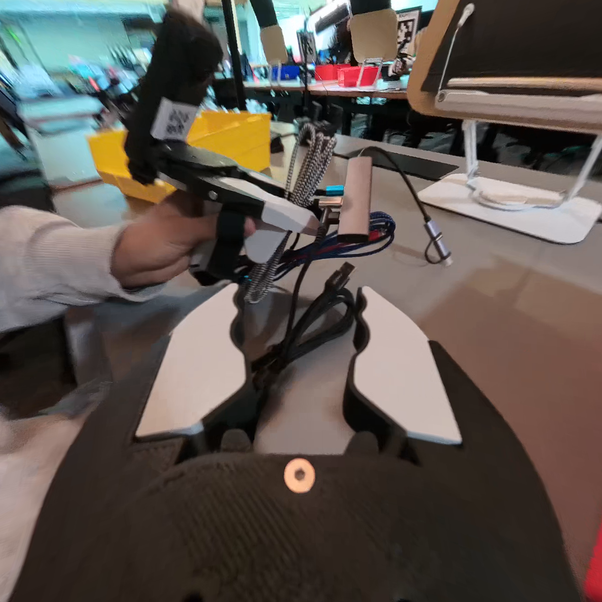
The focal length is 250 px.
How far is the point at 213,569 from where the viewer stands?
39 millimetres

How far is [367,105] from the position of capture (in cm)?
181.4

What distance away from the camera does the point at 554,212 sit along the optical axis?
0.37m

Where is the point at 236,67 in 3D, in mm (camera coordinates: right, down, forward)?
(-341, -1241, 1344)

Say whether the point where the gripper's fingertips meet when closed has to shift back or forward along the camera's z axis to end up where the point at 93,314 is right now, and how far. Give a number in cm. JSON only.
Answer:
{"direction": "forward", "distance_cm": 12.8}

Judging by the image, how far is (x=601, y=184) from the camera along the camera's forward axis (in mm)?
441

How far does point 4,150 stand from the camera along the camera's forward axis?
3595mm

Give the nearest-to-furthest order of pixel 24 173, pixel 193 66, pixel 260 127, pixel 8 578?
1. pixel 8 578
2. pixel 193 66
3. pixel 260 127
4. pixel 24 173

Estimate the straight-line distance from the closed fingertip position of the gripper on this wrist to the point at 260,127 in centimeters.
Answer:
51.5

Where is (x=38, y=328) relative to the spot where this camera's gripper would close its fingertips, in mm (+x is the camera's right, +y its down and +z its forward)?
(-1283, 141, 1088)

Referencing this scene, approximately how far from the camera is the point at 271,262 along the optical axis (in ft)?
0.77

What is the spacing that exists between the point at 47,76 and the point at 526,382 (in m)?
6.21

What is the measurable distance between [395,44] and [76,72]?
17.862 ft

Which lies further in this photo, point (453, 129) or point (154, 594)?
point (453, 129)

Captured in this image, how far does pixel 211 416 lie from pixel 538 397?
0.778ft

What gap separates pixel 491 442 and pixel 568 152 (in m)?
3.97

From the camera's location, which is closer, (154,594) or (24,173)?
(154,594)

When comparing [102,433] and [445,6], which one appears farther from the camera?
[445,6]

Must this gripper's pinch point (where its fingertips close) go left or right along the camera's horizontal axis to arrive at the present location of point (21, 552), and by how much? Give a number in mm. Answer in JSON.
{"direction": "left", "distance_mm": 135}

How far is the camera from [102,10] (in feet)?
13.81

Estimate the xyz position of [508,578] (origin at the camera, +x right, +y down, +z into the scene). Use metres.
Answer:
(0.032, 0.043, 0.039)

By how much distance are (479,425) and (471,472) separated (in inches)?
0.54

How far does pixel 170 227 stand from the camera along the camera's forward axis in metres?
0.22

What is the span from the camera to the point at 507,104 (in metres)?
0.28

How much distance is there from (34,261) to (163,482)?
0.933 feet

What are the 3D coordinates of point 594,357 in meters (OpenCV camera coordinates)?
(0.242, 0.046, 0.208)

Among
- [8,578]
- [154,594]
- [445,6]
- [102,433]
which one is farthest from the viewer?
[445,6]
